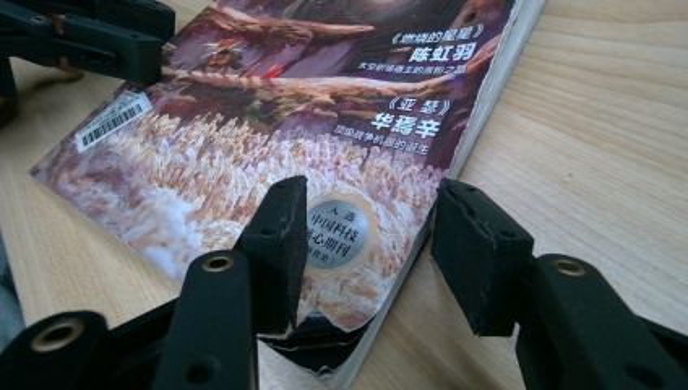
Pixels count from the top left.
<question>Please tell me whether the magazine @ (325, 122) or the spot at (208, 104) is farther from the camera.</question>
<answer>spot at (208, 104)</answer>
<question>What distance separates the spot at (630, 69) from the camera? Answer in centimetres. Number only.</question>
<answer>12.8</answer>
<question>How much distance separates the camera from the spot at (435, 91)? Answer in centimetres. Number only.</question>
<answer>11.3</answer>
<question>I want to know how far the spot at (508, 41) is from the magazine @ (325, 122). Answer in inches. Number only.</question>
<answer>2.7</answer>
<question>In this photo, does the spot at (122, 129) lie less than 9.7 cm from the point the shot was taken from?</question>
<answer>no</answer>
